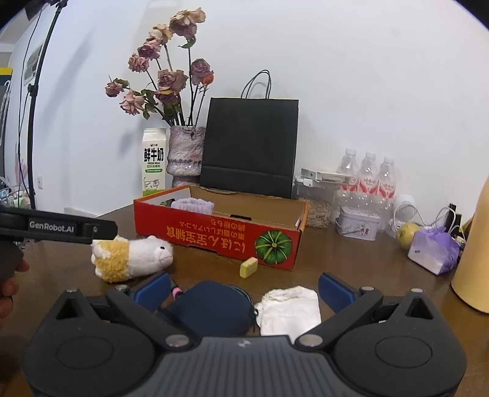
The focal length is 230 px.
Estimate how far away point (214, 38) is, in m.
0.597
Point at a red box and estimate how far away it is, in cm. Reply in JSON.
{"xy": [214, 235], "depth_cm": 37.9}
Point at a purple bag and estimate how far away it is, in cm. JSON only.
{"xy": [434, 249], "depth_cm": 35.8}
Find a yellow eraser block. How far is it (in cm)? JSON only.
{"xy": [249, 266], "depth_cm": 32.8}
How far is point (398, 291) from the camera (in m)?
0.302
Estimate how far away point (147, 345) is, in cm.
5.0
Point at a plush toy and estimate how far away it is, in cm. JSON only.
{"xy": [131, 256], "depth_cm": 26.9}
